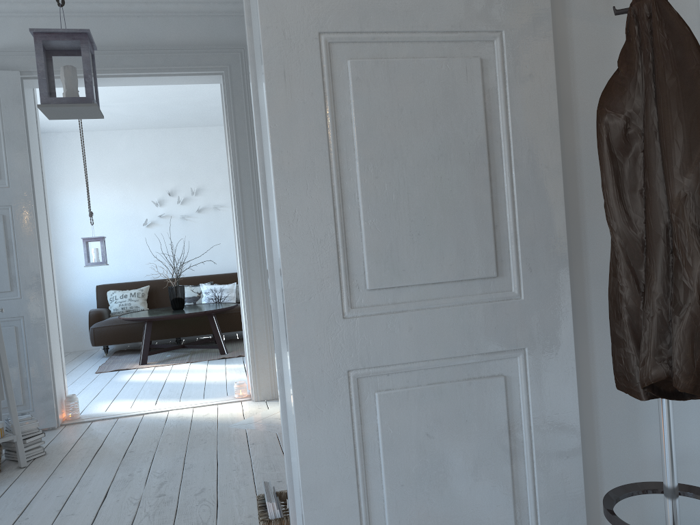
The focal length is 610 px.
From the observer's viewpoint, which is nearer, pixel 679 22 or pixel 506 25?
pixel 679 22

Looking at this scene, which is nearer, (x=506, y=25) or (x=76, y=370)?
(x=506, y=25)

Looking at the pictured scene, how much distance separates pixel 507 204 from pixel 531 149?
14cm

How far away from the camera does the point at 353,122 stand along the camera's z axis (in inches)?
51.1

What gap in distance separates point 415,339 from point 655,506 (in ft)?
2.71

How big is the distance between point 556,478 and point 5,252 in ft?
12.1

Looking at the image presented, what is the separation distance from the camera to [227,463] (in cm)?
305

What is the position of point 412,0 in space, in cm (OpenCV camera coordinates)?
(14, -59, 131)

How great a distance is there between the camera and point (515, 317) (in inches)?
54.4

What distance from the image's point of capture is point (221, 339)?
6.54 meters

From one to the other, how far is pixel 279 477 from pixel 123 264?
5.84m

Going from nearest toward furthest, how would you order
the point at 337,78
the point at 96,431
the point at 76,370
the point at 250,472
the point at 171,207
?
the point at 337,78, the point at 250,472, the point at 96,431, the point at 76,370, the point at 171,207

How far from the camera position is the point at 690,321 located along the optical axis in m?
1.01

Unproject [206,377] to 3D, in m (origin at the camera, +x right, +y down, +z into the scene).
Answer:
(-1.29, 0.92, 5.42)

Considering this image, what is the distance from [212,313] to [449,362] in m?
5.37

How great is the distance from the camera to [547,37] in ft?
4.54

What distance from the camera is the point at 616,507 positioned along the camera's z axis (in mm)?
1546

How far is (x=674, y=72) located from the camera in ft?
3.43

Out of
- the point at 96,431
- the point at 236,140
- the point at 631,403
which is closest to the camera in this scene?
the point at 631,403

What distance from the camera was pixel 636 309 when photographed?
111 cm

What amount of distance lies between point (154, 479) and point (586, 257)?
2318 mm

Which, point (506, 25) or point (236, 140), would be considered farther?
point (236, 140)

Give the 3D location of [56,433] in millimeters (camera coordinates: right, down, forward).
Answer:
(-1901, 1032, 3923)
